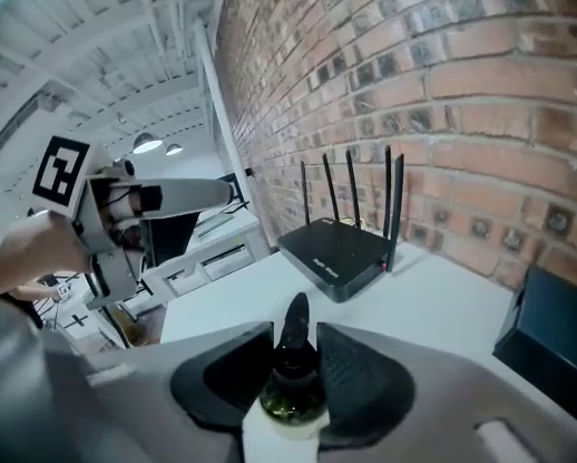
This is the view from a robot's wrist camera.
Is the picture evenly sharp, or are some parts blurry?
Some parts are blurry, especially near the edges

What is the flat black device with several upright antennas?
It is a router.

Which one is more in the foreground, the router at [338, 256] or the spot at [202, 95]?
the router at [338, 256]

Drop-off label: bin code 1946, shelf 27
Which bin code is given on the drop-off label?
Bin code 1946

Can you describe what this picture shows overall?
A gripper's dark fingers reach over a white table, closing around a dark bottle-like object, with a black router standing against a brick wall. On the left, a hand holds another gripper with a black-and-white square marker on it. Behind that is a bright room with a white ceiling and hanging lamps.

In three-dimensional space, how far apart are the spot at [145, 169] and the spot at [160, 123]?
5.3 feet

